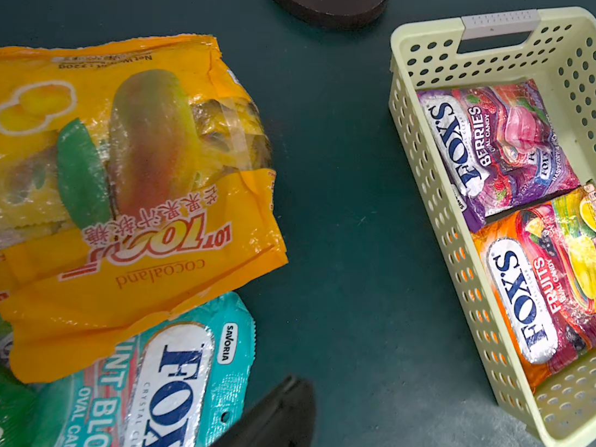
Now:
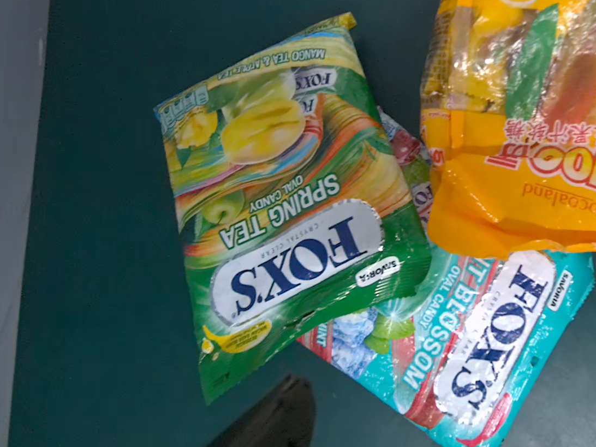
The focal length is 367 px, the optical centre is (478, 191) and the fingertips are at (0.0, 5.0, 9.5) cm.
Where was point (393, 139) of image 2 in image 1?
out of view
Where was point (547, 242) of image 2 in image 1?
[152, 316]
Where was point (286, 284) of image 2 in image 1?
out of view
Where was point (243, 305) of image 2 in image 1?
out of view
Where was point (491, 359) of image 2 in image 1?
[166, 445]
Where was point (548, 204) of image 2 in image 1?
[149, 283]
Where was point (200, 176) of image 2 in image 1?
out of view
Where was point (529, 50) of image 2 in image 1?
[69, 165]
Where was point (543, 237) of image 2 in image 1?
[147, 313]
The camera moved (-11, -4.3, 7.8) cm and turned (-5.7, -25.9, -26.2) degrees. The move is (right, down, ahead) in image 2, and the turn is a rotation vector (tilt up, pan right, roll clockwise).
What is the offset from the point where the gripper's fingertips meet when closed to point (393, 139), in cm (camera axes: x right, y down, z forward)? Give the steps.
In image 1: out of view, so can't triangulate
Estimated depth ≈ 21.6 cm
Right of the camera ≈ -5.0 cm
Down from the camera ≈ -2.9 cm
From the fingertips = (right, down, depth) − fingertips = (-5.0, -2.9, 21.6) − (0.0, 5.0, 9.5) = (-5.0, -7.9, 12.1) cm
Between the fingers? no
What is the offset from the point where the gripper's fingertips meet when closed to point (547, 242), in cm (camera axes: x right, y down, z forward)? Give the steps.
In image 1: (152, 316)
Lens distortion: small
Corrected for the turn = (152, 316) rotated by (5.7, 25.9, 26.2) degrees = (365, 167)
Shift in x = 365 − 547 = -182 px
Pixels from centre = 365 − 478 = -113 px
Depth = (focal length × move right − pixels from centre × move ahead) / shift = (367 × (-11) − (-113) × 7.8) / (-182) = (-4037 − (-881.4)) / (-182) = -3155.6 / (-182) = 17.3 cm
Right of the camera ≈ 3.3 cm
Down from the camera ≈ 2.2 cm
From the fingertips = (right, down, depth) − fingertips = (3.3, 2.2, 17.3) − (0.0, 5.0, 9.5) = (3.3, -2.8, 7.8) cm
Between the fingers? no
